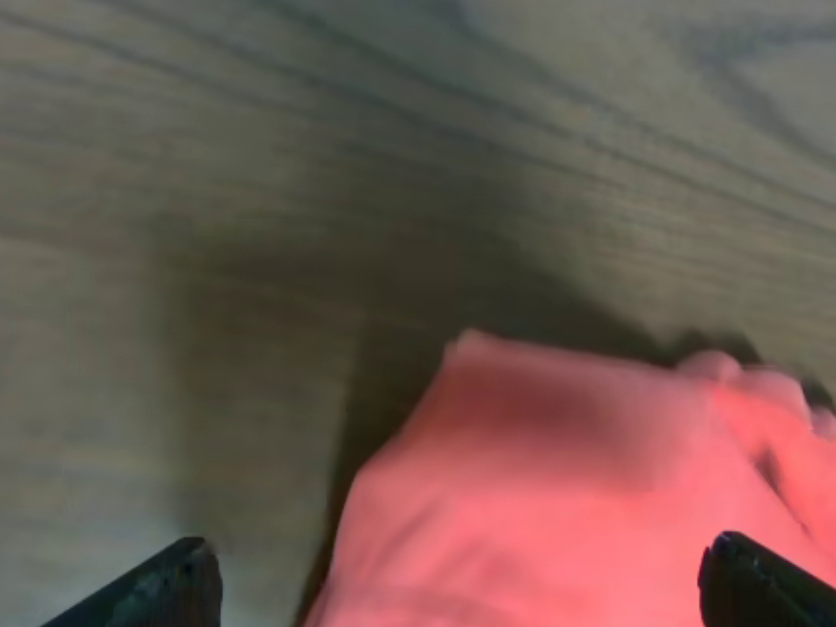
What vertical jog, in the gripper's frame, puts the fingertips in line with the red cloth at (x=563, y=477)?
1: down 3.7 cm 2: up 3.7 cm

1: down 3.7 cm

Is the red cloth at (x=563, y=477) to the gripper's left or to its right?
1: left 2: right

2: right

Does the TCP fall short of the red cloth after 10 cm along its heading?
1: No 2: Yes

1: No

